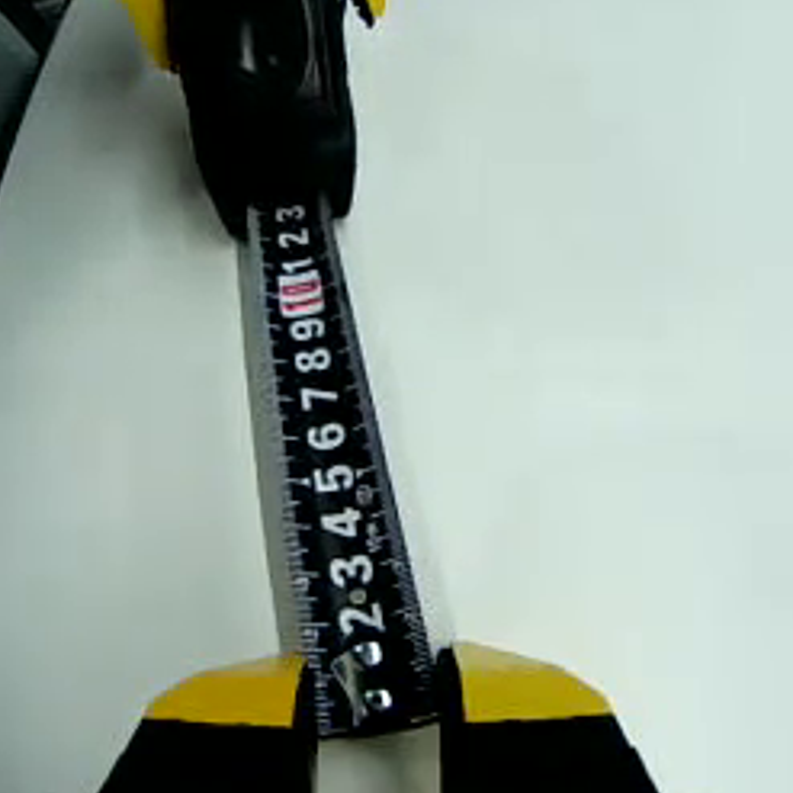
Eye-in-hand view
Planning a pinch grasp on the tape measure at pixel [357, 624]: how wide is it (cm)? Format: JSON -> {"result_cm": 2.6}
